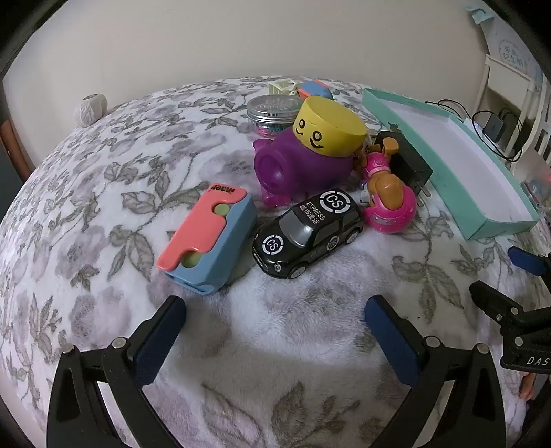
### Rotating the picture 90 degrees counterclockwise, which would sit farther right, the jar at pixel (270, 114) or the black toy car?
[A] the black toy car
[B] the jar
[A]

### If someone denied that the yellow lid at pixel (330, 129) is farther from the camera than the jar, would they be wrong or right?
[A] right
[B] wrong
[A]

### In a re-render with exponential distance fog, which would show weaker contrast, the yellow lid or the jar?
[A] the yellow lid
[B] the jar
[B]

